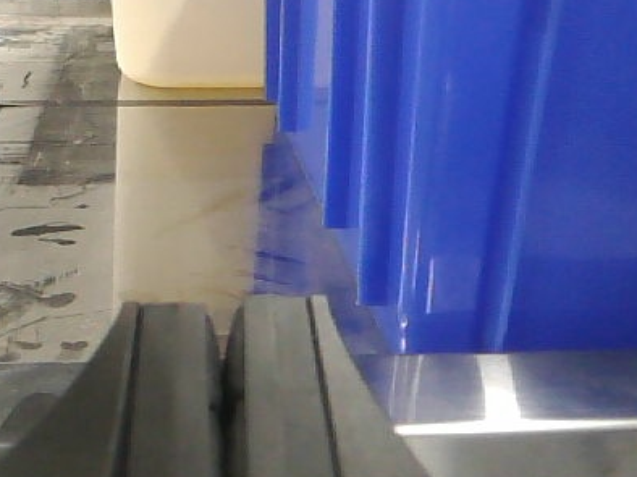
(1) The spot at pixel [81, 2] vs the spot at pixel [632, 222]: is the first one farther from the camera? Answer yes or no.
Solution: yes
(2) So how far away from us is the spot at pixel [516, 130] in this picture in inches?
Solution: 9.6 inches
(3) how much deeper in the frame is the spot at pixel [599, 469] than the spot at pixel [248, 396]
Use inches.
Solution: 6.0 inches
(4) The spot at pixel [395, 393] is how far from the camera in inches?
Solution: 9.5 inches
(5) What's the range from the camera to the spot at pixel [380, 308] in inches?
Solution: 11.6 inches
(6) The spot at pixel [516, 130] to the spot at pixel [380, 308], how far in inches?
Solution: 3.4 inches
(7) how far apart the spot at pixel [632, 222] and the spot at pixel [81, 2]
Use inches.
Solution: 26.9 inches
